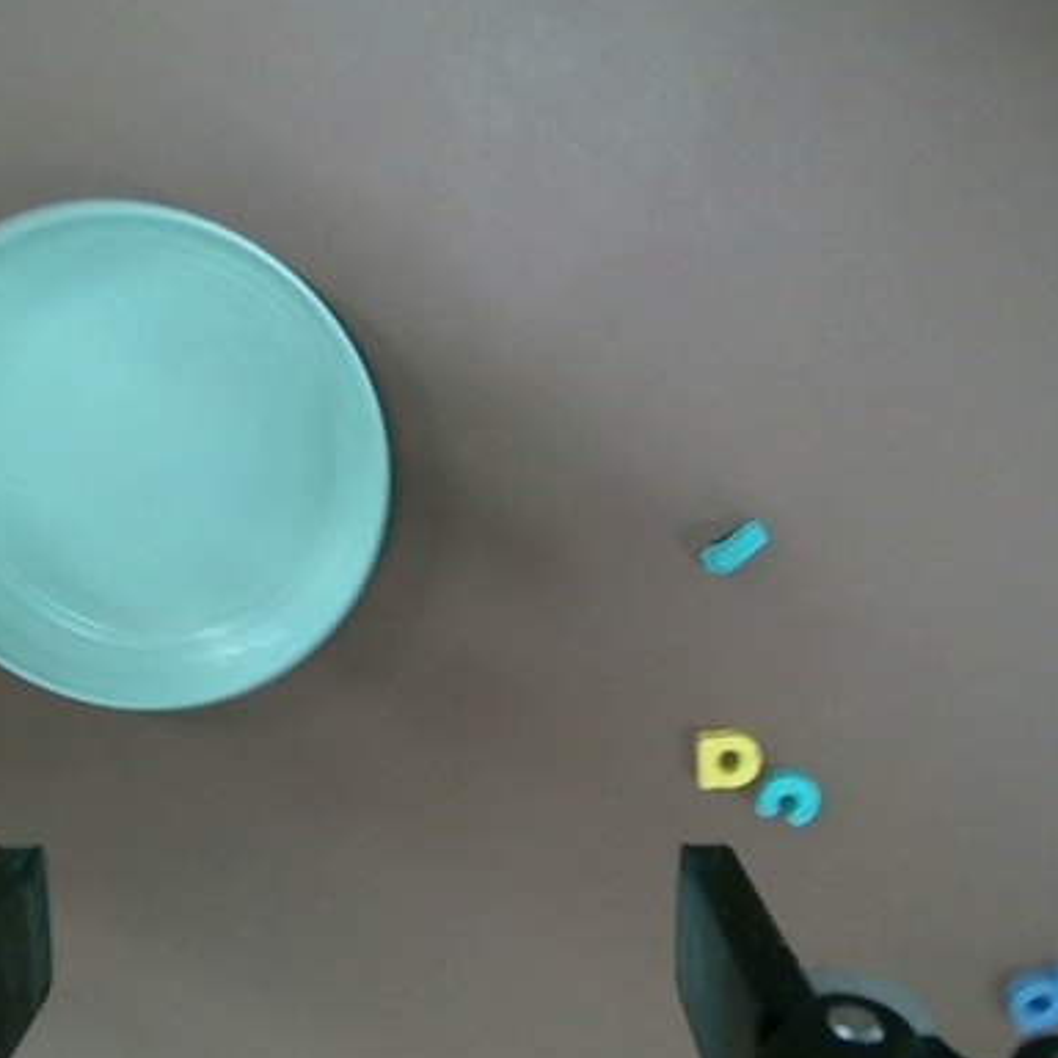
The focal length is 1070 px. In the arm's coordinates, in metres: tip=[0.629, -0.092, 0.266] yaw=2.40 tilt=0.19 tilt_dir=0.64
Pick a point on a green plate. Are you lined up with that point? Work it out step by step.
Green plate: pixel (128, 439)
Going straight down, the gripper lands at: (428, 436)
Offset right in the picture ≈ -0.119 m
Offset up in the picture ≈ 0.002 m
Picture right, in the arm's axes = (cos(yaw), sin(yaw)) = (cos(2.40), sin(2.40)) = (-0.737, 0.675)
Picture up, in the arm's axes = (-sin(yaw), cos(yaw)) = (-0.675, -0.737)
Move = offset right × picture right + offset up × picture up = -0.119 × (-0.737, 0.675) + 0.002 × (-0.675, -0.737) = (0.086, -0.082) m
Goal = tip + move = (0.629, -0.092) + (0.086, -0.082) = (0.715, -0.174) m
Length of the move = √(0.086² + (-0.082)²) = 0.119 m
Lined up (within 0.02 m)? 0.119 ≥ 0.02, so no
